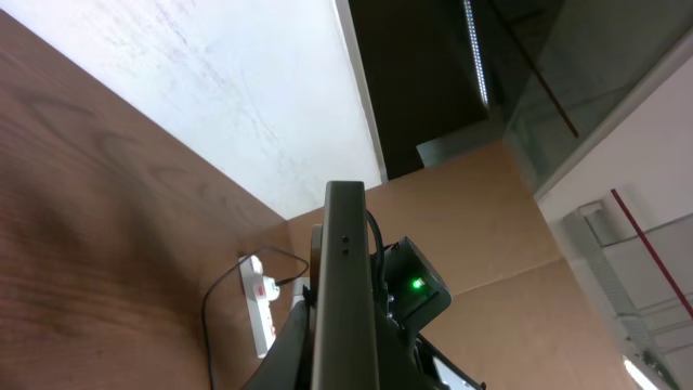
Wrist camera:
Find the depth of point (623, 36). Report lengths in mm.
around 1171 mm
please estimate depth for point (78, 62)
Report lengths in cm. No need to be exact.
around 47 cm
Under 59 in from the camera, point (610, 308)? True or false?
false
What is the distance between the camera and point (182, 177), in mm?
around 643 mm
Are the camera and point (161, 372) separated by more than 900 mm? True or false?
false
